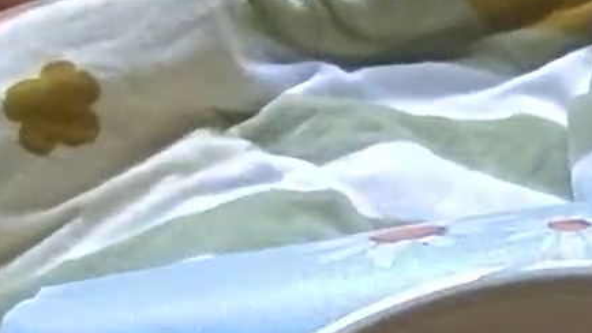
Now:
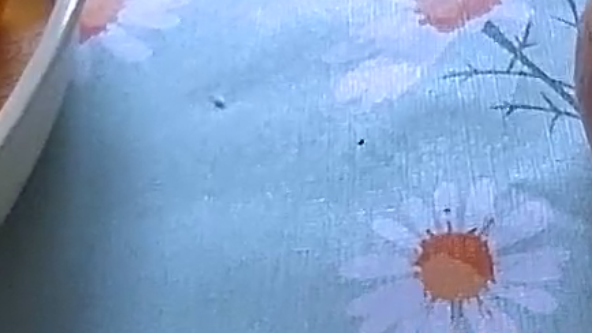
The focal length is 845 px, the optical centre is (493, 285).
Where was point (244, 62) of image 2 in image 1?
out of view
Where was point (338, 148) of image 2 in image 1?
out of view
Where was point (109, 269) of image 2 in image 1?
out of view
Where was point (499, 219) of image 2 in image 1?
out of view
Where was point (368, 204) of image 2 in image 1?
out of view
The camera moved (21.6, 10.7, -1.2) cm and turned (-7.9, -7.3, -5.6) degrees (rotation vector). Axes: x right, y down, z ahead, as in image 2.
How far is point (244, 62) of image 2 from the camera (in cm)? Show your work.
Same point in image 1: out of view, so can't triangulate
Estimated depth: about 18.2 cm
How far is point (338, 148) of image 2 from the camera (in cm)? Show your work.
Same point in image 1: out of view, so can't triangulate
Estimated depth: about 16.9 cm
